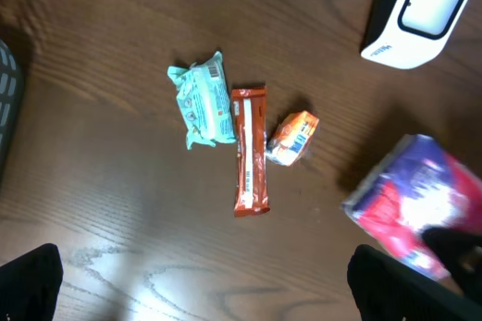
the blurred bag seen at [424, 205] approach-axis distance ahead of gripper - 9.2in.
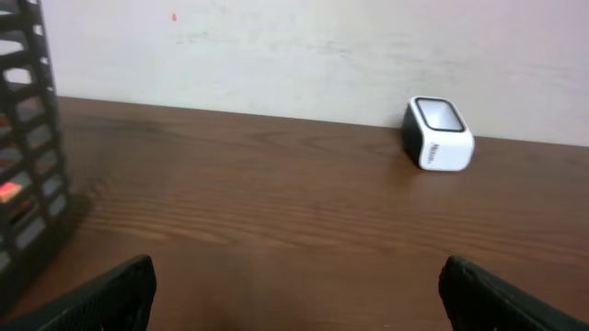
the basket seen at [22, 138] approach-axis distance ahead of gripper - 4.9in.
